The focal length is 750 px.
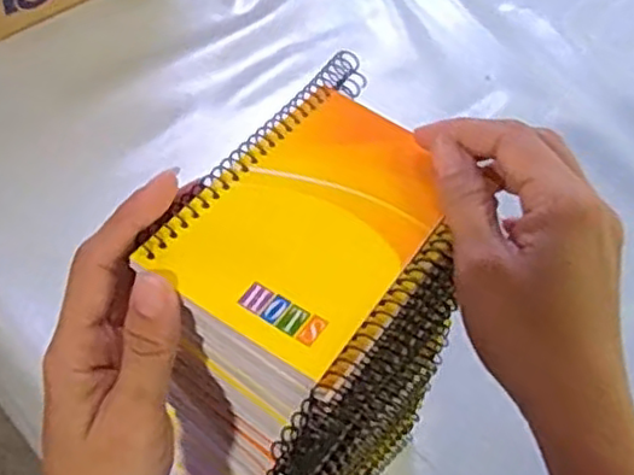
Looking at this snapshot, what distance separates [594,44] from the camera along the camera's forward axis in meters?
0.840

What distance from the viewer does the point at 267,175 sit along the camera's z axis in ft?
0.996

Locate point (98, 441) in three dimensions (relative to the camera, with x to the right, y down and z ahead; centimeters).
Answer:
(-7.7, 7.2, 26.2)

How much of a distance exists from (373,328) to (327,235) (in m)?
0.041

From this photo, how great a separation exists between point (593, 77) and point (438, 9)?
18.4 cm

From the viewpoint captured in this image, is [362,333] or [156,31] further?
[156,31]

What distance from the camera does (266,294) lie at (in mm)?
266

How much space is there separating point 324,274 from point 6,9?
0.577 metres

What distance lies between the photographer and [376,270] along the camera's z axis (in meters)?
0.280

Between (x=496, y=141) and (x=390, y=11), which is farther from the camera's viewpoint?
(x=390, y=11)

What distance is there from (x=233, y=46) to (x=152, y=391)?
57.3cm

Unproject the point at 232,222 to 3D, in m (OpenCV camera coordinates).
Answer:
(-0.032, -0.006, 0.286)

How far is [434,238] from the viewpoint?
30.1 centimetres

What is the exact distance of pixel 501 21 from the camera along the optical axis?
855 mm

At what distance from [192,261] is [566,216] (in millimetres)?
134

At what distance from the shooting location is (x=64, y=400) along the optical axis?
0.268 metres

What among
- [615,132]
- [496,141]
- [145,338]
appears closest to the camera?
[145,338]

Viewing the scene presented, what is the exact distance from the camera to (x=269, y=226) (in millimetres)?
288

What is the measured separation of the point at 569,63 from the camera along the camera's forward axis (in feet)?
2.657

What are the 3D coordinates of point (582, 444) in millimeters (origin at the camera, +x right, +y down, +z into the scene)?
(89, 69, 256)

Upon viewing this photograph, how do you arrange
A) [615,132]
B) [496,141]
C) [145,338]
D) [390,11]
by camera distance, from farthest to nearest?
1. [390,11]
2. [615,132]
3. [496,141]
4. [145,338]

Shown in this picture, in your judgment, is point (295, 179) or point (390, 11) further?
point (390, 11)

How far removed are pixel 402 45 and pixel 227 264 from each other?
1.922 feet
